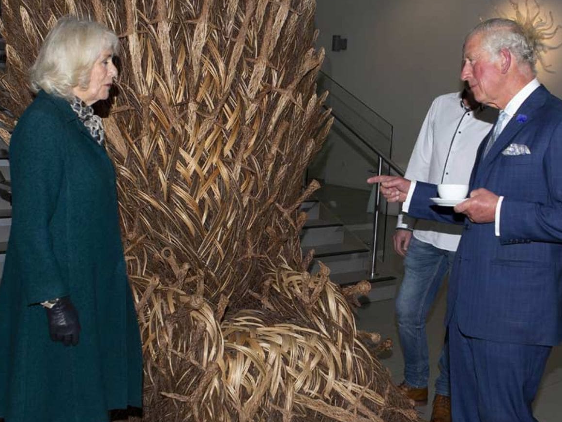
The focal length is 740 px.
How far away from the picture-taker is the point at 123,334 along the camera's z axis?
2107 millimetres

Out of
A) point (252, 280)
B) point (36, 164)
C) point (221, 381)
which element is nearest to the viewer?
point (36, 164)

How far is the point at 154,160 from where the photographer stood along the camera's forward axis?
245cm

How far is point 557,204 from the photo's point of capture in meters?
1.82

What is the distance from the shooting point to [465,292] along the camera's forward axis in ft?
6.58

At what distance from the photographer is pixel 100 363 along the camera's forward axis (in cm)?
203

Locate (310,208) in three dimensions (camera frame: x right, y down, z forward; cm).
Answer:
(22, -2, 553)

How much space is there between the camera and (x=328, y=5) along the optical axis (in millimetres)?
12833

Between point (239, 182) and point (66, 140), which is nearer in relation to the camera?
point (66, 140)

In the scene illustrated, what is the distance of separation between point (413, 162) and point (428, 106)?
8.00m

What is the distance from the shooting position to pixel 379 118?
7340 mm

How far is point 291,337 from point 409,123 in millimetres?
9237

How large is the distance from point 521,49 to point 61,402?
1538 millimetres

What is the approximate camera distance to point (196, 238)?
2497 mm

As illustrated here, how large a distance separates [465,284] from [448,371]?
2.70ft

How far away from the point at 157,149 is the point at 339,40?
34.7 ft

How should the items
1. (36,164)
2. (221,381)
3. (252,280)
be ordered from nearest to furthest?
1. (36,164)
2. (221,381)
3. (252,280)

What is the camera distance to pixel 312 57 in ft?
8.99

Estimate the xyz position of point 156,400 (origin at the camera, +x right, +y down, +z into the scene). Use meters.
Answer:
(-0.43, 0.66, 2.60)

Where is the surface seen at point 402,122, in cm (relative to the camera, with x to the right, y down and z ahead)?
(192, -138, 1148)

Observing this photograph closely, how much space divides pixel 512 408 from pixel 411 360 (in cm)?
116

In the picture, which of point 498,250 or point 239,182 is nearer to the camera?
point 498,250

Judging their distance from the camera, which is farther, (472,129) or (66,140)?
(472,129)
